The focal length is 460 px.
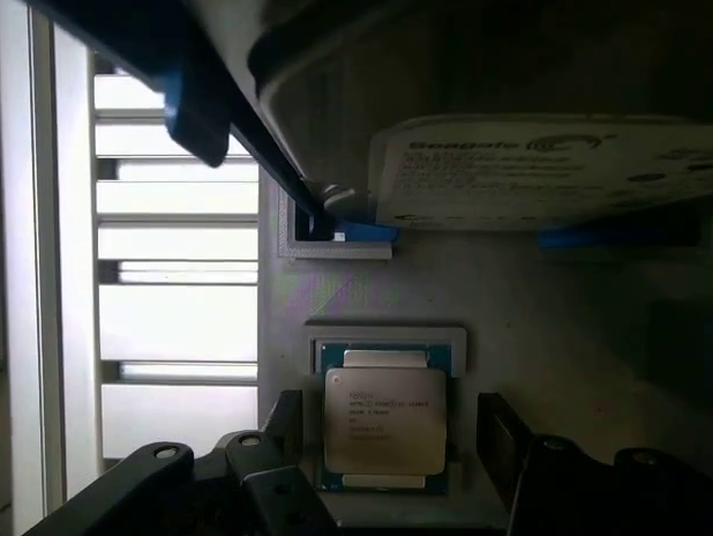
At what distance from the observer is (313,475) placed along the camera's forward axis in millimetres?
161

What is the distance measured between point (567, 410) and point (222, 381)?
131 mm

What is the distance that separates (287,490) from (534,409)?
0.118 m

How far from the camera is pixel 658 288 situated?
0.164 metres

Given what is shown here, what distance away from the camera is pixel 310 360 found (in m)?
0.159

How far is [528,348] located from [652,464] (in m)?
0.075

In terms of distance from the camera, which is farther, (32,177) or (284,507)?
(32,177)

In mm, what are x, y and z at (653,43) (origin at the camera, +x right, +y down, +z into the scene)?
(21, -16, 33)

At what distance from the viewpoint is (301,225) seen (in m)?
0.134

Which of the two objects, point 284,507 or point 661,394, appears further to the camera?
point 661,394

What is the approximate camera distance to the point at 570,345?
16.6 cm

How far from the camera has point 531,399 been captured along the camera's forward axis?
167mm

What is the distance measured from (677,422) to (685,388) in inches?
0.94

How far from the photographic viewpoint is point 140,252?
0.577 feet

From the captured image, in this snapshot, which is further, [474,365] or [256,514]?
[474,365]

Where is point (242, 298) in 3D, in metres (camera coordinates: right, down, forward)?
(-0.044, 0.012, 0.174)

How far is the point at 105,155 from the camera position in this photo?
175mm

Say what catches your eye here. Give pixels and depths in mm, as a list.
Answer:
- cpu (383, 422): 155 mm
- hard drive (539, 170): 68 mm
